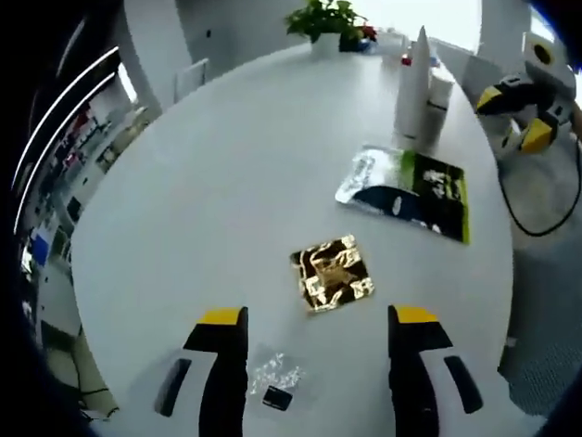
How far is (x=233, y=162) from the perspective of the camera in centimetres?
28.8

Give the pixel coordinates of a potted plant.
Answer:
[324, 16]

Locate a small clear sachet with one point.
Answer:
(276, 376)

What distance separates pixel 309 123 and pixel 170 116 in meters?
0.643

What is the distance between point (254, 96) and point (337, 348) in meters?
0.562

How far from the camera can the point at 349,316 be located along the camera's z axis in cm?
14.2

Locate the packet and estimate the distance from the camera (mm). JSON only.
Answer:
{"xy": [408, 180], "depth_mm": 200}

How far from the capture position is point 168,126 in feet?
1.715

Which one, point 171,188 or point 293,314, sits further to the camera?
point 171,188

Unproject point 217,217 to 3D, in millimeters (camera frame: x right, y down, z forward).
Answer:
(-92, -2, 232)

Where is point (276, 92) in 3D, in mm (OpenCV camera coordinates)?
(-45, -328, 437)

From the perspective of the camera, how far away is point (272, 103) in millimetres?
394

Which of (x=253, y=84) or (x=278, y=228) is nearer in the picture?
(x=278, y=228)

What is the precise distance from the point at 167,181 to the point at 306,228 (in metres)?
0.289

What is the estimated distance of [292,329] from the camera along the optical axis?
0.147 m

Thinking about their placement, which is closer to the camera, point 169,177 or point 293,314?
point 293,314

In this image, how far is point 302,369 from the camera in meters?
0.125

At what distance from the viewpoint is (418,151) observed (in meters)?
0.216

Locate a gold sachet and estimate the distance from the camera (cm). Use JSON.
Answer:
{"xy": [334, 274], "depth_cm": 16.5}

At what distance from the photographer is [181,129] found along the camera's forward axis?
1.498 feet

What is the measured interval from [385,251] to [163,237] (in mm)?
281
